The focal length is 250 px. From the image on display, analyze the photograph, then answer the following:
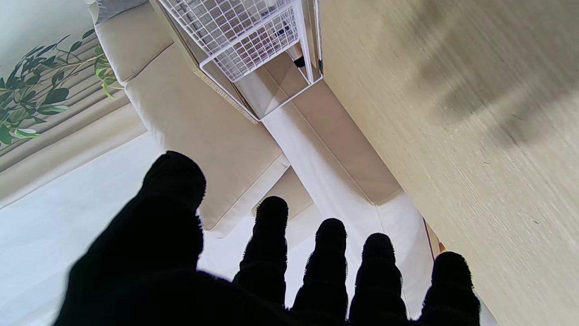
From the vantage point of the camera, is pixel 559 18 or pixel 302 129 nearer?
pixel 559 18

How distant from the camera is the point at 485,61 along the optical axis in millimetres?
137

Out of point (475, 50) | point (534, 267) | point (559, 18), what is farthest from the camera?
point (534, 267)

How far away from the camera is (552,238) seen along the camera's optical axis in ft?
0.541

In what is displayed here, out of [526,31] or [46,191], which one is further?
[46,191]

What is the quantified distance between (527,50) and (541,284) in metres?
0.203

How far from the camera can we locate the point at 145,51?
0.567 metres

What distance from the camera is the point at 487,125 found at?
0.161 m

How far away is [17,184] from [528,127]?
87.4 cm

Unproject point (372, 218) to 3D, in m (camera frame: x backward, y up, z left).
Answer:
(-0.523, -0.114, -0.163)

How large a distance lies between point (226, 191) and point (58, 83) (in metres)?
0.489

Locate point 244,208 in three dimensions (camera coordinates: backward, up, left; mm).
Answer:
(-537, -94, 110)

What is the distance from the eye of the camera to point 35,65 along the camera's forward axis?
23.02 inches

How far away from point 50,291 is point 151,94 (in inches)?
19.43

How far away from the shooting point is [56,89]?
1.904 ft

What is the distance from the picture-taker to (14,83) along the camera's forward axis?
1.890ft

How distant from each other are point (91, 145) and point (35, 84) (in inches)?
7.95

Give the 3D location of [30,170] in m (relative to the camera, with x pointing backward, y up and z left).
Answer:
(-0.559, -0.013, 0.609)

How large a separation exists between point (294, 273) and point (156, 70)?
54.1 cm

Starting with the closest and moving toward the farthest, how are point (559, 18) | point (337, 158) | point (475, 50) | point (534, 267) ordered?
point (559, 18) < point (475, 50) < point (534, 267) < point (337, 158)

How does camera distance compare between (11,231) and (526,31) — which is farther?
(11,231)

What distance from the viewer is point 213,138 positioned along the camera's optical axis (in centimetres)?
54.6

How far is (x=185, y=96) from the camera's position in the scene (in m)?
0.550
